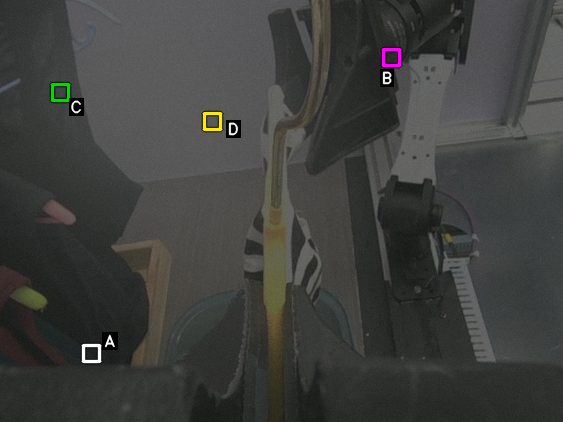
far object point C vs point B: point C
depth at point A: 19.0 in
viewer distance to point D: 36.0 in
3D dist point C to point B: 15.3 in
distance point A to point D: 21.7 in
